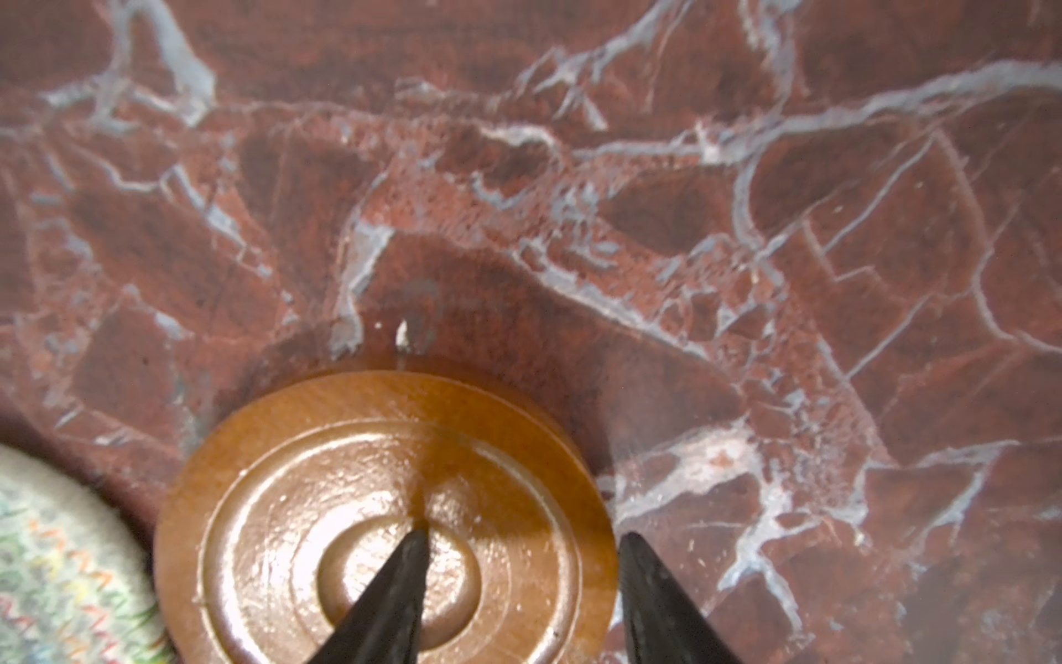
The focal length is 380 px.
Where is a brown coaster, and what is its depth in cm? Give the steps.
Position in the image: (352, 455)
Endpoints: (161, 517), (607, 517)
Apparent span = 607 - 161 = 446 px
True span ≈ 9.9 cm
Distance = focal length · true span / apparent span = 380 · 9.9 / 446 = 8.4 cm
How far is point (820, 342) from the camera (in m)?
0.095
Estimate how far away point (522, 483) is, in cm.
8.4
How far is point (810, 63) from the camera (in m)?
0.079
